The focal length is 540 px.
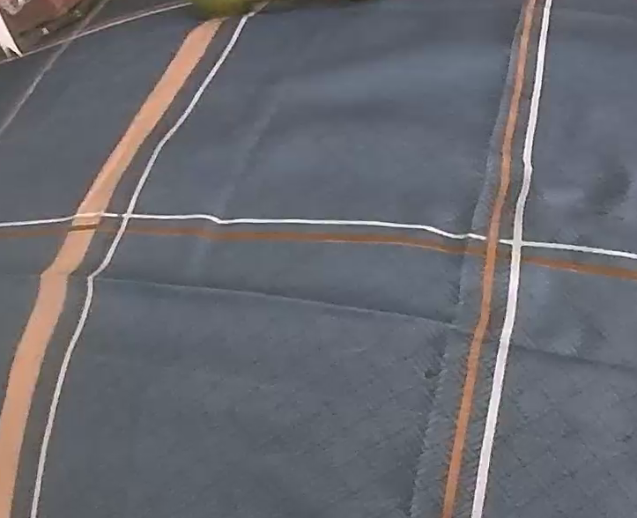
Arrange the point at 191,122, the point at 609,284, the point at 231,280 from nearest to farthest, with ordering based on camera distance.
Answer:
the point at 609,284
the point at 231,280
the point at 191,122

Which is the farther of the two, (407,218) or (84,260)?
(84,260)

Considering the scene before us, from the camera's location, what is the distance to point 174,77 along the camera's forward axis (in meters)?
0.343

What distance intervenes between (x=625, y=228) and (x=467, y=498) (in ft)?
0.402

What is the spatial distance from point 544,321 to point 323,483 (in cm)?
9.7

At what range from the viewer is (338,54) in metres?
0.299

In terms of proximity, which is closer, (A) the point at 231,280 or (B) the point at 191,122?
(A) the point at 231,280

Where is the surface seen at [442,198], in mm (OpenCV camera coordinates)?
(51, -26, 222)

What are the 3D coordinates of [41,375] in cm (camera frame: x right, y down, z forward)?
(-14.3, 4.9, 24.5)

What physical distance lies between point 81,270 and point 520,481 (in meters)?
0.235

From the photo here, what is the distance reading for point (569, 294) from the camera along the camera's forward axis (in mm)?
182

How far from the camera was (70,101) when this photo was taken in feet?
1.264

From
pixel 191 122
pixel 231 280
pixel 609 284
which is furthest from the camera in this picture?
pixel 191 122

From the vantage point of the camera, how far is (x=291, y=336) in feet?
0.682

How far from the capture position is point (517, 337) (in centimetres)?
18.0

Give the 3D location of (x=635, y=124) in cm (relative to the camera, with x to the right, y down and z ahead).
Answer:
(14.0, -6.9, 21.6)

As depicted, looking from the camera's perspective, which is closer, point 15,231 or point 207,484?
point 207,484

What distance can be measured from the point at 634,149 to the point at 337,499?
0.631 ft

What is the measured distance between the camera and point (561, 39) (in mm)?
260

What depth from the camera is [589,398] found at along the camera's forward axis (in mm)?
160

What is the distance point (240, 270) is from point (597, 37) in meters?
0.223

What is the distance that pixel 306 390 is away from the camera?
0.637 feet

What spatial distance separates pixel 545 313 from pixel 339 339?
0.077 metres
